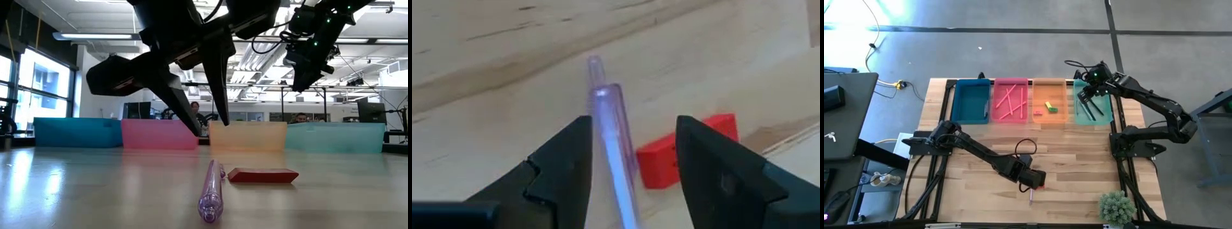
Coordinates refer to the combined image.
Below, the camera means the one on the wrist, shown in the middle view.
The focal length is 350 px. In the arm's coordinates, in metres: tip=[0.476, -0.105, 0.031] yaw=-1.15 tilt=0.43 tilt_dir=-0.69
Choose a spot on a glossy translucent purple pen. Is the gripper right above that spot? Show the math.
Glossy translucent purple pen: pixel (617, 145)
Spot straight below the gripper: (600, 107)
Error right in the image ≈ 0.006 m
Error up in the image ≈ -0.017 m
Image right, in the arm's axes = (cos(yaw), sin(yaw)) = (cos(-1.15), sin(-1.15)) = (0.408, -0.913)
Image up, in the arm's axes = (-sin(yaw), cos(yaw)) = (0.913, 0.408)
Move = error right · image right + error up · image up = 0.006 · (0.408, -0.913) + (-0.017) · (0.913, 0.408) = (-0.013, -0.012) m
Goal = tip + move = (0.476, -0.105) + (-0.013, -0.012) = (0.463, -0.117) m
Length of the move = √((-0.013)² + (-0.012)²) = 0.018 m
Lined up (within 0.02 m)? 0.018 < 0.02, so yes
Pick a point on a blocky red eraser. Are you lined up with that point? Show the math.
Blocky red eraser: pixel (661, 163)
Spot straight below the gripper: (600, 107)
Error right in the image ≈ 0.027 m
Error up in the image ≈ -0.027 m
Image right, in the arm's axes = (cos(yaw), sin(yaw)) = (cos(-1.15), sin(-1.15)) = (0.408, -0.913)
Image up, in the arm's axes = (-sin(yaw), cos(yaw)) = (0.913, 0.408)
Move = error right · image right + error up · image up = 0.027 · (0.408, -0.913) + (-0.027) · (0.913, 0.408) = (-0.014, -0.036) m
Goal = tip + move = (0.476, -0.105) + (-0.014, -0.036) = (0.462, -0.141) m
Length of the move = √((-0.014)² + (-0.036)²) = 0.039 m
Lined up (within 0.02 m)? 0.039 ≥ 0.02, so no
